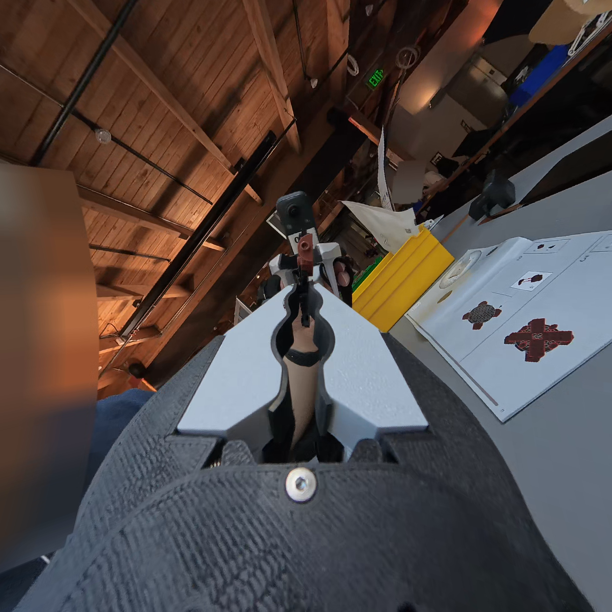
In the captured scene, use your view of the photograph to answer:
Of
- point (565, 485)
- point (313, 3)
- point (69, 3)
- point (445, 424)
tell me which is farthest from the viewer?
point (313, 3)

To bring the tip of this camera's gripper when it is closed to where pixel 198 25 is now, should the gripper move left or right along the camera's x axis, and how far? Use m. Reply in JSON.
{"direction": "left", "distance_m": 1.010}

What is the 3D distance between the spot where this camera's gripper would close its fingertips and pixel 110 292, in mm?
4633

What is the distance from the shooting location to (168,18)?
86.75 inches

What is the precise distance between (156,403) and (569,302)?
28.5cm

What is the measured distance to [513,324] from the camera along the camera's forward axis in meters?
0.240

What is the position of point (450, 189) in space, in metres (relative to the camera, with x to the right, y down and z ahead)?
(1.689, -1.358, 2.993)

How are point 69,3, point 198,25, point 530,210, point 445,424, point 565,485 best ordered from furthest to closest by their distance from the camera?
point 198,25
point 69,3
point 530,210
point 565,485
point 445,424

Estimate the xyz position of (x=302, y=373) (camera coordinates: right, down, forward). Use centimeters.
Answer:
(-0.6, 11.2, 43.0)

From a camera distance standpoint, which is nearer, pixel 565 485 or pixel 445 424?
pixel 445 424

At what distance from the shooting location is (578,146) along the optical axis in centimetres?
42.1

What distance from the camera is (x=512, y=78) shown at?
7.757ft

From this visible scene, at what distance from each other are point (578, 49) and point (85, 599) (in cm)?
230.3

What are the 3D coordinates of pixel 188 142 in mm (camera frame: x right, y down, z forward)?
(-1464, -2050, 3209)

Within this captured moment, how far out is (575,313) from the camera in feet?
0.630

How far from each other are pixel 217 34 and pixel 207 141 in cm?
95.6

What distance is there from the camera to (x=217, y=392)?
0.240 feet

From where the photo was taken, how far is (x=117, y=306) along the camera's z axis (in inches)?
169.32

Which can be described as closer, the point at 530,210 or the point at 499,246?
the point at 499,246

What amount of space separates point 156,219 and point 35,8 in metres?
2.088

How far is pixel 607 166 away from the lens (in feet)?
1.011

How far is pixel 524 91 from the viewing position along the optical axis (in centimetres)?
171.1

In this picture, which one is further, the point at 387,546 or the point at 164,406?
the point at 164,406

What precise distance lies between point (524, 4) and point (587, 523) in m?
2.183

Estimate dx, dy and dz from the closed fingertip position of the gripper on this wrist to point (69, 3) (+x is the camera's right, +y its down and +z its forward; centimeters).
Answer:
(-151.1, -192.9, 149.3)

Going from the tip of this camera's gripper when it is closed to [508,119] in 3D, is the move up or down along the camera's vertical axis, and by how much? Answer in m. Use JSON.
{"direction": "up", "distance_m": 1.312}

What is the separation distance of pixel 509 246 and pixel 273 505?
1.380ft
